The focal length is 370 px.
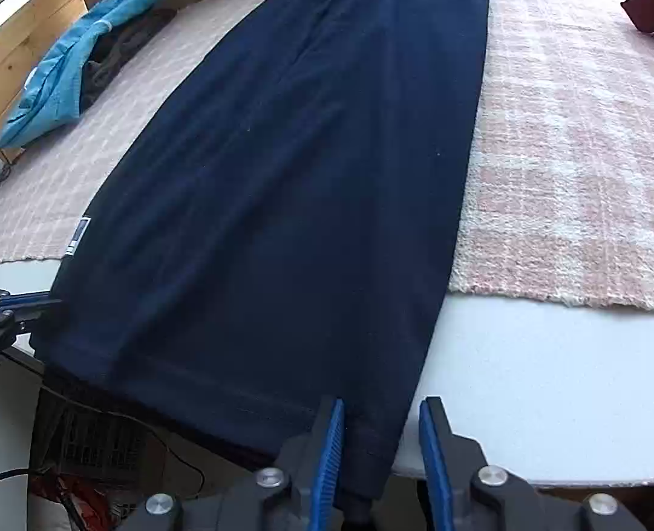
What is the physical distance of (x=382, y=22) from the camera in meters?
0.243

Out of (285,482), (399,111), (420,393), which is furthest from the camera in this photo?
(399,111)

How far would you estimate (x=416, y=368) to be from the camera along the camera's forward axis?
0.421 feet

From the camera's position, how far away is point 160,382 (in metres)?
0.155

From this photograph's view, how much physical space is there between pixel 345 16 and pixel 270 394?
292 millimetres

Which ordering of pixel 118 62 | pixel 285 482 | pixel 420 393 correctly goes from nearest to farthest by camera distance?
pixel 285 482 → pixel 420 393 → pixel 118 62

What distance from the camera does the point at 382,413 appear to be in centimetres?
12.4

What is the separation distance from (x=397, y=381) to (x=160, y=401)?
10.6cm

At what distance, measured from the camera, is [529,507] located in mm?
58

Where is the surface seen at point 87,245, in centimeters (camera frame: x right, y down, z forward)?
(-15.5, -1.8, 20.6)

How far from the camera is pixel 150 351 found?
0.162 meters

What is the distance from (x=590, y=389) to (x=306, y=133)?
183mm

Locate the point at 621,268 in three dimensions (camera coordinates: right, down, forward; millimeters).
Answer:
(125, -3, 125)

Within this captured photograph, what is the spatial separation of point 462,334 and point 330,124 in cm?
13.0

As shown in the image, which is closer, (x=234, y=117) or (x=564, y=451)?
(x=564, y=451)

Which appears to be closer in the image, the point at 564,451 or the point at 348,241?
the point at 564,451

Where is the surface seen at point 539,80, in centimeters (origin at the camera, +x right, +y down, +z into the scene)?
(13.2, -12.7, 19.5)

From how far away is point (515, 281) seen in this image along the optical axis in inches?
5.43

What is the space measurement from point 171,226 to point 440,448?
0.174 metres

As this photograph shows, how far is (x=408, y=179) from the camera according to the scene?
16.6 cm

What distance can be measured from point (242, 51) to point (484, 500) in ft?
1.091

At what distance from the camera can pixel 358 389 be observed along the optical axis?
0.131m

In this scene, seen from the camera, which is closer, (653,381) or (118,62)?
(653,381)
